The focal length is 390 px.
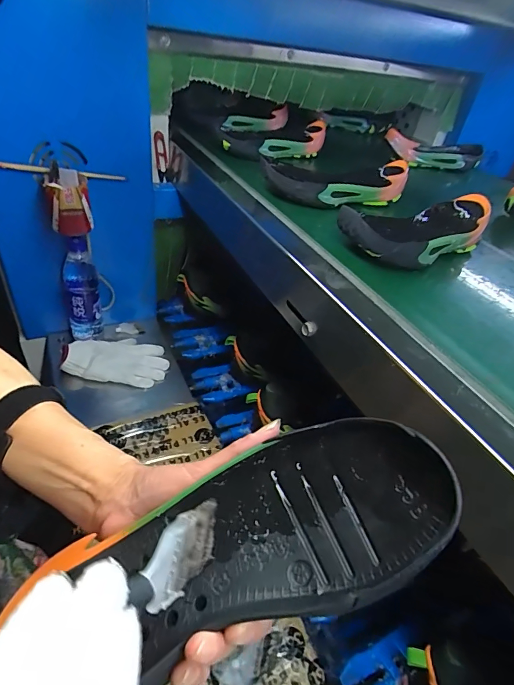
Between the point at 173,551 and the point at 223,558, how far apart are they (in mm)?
30

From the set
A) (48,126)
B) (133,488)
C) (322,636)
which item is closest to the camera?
(133,488)

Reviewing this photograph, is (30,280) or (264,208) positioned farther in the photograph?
(30,280)

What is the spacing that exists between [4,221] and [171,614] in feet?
2.37

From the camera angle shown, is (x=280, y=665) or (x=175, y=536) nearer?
(x=175, y=536)

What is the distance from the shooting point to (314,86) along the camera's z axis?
2.579 feet

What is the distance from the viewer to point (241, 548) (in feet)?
0.74

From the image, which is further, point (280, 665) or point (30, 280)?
point (30, 280)

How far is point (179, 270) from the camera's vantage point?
38.53 inches

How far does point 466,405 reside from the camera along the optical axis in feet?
0.97

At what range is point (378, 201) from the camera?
0.62 metres

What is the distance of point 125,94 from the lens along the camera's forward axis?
68.3 centimetres

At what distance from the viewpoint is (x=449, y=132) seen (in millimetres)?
1017

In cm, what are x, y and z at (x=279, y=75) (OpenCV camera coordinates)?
(4.2, -50.6, 74.6)

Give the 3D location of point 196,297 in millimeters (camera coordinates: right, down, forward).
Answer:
(-149, -112, 972)

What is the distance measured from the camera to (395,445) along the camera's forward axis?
221 millimetres

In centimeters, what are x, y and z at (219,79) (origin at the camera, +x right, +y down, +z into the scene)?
(-6.8, -47.9, 71.9)

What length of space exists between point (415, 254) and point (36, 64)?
71.8cm

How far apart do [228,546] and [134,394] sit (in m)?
0.56

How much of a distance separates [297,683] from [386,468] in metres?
0.40

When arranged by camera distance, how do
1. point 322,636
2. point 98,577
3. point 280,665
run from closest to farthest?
point 98,577, point 280,665, point 322,636

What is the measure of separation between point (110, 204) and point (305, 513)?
0.77 m

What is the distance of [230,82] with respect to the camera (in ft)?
2.35
